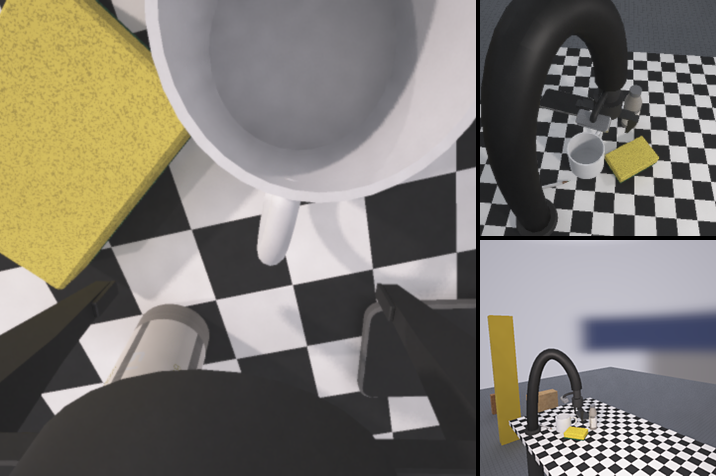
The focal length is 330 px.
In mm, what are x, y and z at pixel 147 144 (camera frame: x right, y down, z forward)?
(-36, -38, 140)

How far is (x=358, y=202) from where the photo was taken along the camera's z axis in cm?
17.3

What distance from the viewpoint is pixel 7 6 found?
0.125m

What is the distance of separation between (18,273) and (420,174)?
0.763 feet

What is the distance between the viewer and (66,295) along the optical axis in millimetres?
212

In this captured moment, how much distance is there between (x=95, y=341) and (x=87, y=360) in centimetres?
1.8

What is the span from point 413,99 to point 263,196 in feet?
0.273

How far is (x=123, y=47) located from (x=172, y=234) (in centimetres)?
9.3

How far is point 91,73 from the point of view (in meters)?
0.132

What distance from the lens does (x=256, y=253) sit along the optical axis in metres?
0.190

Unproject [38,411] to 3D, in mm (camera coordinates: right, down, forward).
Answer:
(-143, 126, 256)

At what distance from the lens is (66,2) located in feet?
0.404

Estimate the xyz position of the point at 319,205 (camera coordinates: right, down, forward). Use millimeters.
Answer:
(44, -18, 175)

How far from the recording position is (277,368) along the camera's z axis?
22.3 centimetres

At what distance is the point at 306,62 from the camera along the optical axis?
5.75 inches

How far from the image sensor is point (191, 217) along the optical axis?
18.5cm
